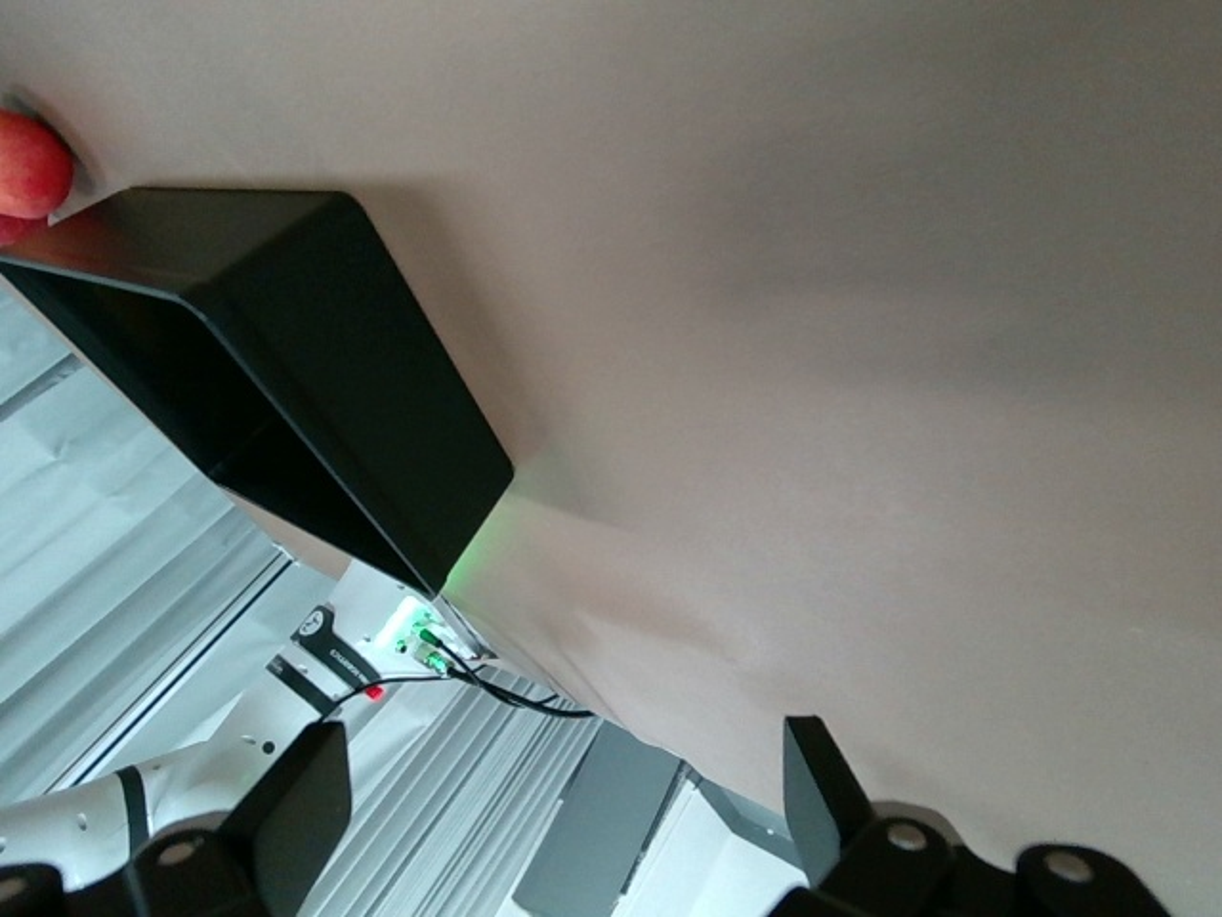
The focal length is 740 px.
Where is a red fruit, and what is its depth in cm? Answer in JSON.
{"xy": [35, 163], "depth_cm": 52.5}
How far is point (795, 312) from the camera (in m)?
0.261
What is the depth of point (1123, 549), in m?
0.253
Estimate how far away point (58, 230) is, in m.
0.476
